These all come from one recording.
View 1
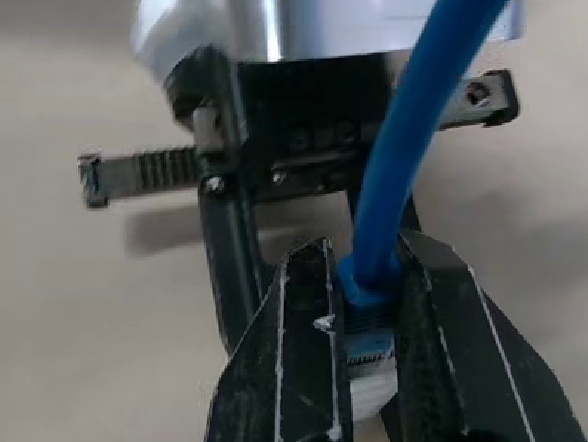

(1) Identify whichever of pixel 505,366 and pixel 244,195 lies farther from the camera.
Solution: pixel 244,195
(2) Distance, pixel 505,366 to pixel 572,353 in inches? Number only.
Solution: 3.6
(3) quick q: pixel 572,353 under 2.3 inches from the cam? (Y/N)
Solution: N
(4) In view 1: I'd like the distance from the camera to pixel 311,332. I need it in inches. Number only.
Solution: 2.8
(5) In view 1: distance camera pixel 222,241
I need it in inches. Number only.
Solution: 4.7
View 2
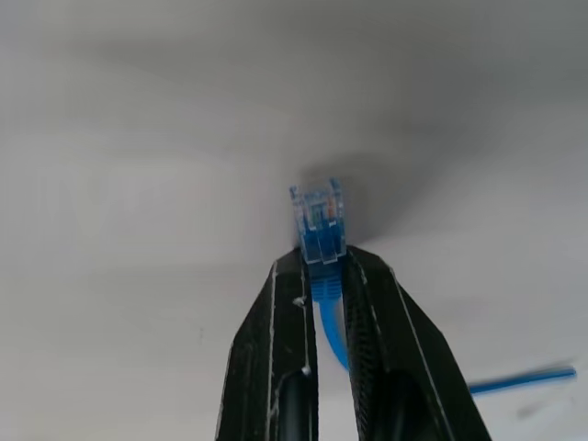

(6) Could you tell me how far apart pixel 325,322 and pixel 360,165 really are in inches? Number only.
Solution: 1.9
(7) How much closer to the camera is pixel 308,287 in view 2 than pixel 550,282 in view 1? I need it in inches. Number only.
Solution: 3.1
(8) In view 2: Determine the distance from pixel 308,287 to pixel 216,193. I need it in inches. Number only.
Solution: 1.4
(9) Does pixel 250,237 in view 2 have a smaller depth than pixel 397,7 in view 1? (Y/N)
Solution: N
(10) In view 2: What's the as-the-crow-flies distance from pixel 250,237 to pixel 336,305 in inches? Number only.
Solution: 1.2
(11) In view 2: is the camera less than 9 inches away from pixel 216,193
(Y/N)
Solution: Y
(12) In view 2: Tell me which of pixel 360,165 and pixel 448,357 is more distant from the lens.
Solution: pixel 360,165
